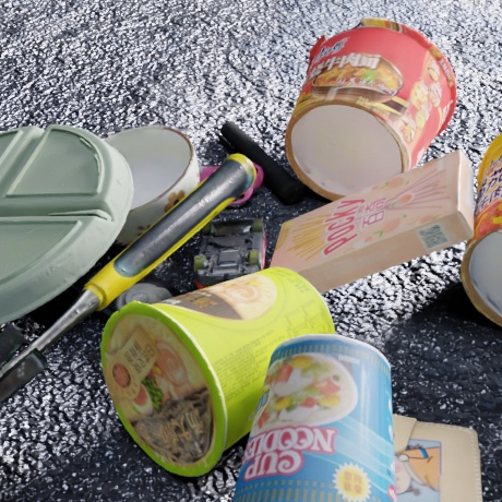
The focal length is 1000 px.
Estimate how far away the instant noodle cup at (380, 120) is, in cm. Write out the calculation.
Edges: (364, 18), (363, 189)
Actual size across the view ≈ 14.6 cm
Size in pixels = √((364 − 363)² + (189 − 18)²) = 171 px
Depth = focal length × actual size ÷ size in pixels = 1000 × 14.6 ÷ 171 = 85.4 cm
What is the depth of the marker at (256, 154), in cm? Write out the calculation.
Edges: (220, 128), (302, 201)
Actual size across the view ≈ 9.8 cm
Size in pixels = √((302 − 220)² + (201 − 128)²) = 110 px
Depth = focal length × actual size ÷ size in pixels = 1000 × 9.8 ÷ 110 = 89.1 cm
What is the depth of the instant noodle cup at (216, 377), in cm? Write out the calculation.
Edges: (135, 442), (302, 276)
Actual size across the view ≈ 15.0 cm
Size in pixels = √((302 − 135)² + (442 − 276)²) = 235 px
Depth = focal length × actual size ÷ size in pixels = 1000 × 15.0 ÷ 235 = 63.8 cm
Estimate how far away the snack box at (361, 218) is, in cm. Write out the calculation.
Edges: (270, 267), (472, 184)
Actual size across the view ≈ 16.1 cm
Size in pixels = √((472 − 270)² + (267 − 184)²) = 218 px
Depth = focal length × actual size ÷ size in pixels = 1000 × 16.1 ÷ 218 = 73.9 cm
